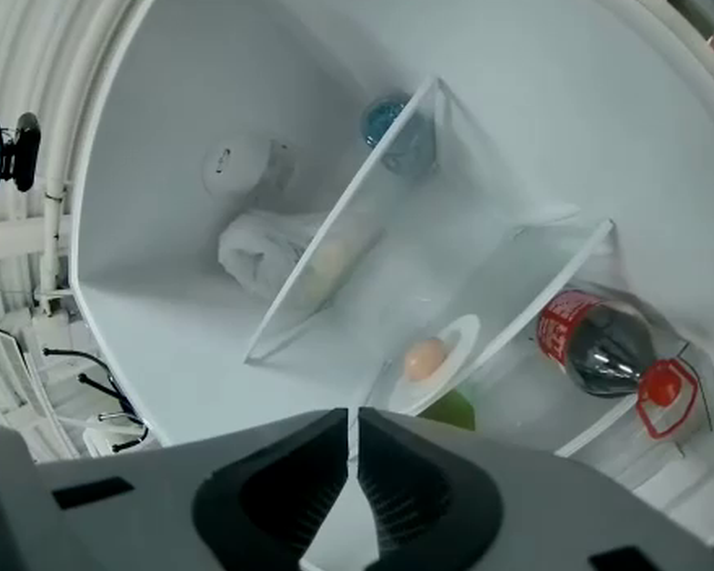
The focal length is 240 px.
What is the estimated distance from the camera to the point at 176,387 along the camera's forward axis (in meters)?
0.233

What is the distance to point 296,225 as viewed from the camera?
0.432 m

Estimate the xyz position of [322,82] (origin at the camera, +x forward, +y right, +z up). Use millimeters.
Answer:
(328, -53, 323)

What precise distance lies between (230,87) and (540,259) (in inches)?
19.58

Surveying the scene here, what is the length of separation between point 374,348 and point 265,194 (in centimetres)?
40.0

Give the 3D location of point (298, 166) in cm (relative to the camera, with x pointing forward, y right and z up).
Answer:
(44.6, -11.2, 23.1)

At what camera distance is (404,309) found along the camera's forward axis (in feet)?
1.705

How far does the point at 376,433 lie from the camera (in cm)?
8.8

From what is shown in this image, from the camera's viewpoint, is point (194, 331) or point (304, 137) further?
point (304, 137)

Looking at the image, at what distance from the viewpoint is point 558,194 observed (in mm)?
203

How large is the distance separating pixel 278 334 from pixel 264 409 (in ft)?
0.481

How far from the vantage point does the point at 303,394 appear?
347mm

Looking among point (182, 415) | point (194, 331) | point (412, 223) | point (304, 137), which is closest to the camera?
point (182, 415)

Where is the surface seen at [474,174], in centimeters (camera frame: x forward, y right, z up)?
(34.1, 17.9, 17.0)

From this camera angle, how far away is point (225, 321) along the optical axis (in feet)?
1.183

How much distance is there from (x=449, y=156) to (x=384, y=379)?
431 millimetres

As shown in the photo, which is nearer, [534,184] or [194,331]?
[534,184]

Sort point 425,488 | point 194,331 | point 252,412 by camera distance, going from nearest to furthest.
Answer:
point 425,488 < point 252,412 < point 194,331

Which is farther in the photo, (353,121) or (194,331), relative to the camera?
(353,121)

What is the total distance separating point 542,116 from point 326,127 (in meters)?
0.383

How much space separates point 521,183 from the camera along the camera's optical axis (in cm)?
24.9

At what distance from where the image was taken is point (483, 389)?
1.484 feet

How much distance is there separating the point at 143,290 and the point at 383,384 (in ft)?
1.495
